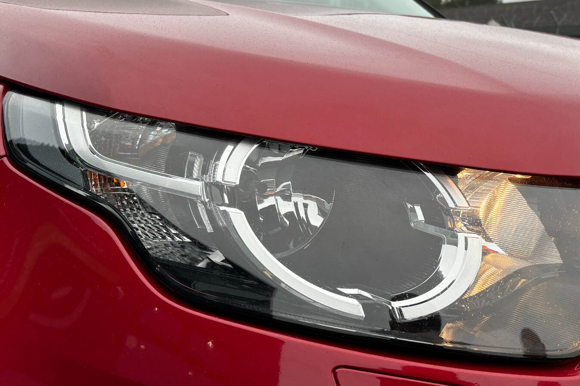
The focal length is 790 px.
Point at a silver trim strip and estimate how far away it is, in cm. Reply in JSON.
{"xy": [112, 166], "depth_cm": 67.5}
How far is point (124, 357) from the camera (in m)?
0.668
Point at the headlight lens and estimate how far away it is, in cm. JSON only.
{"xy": [352, 231], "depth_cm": 67.2}
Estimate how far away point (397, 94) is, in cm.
67.4
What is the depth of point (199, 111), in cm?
67.3
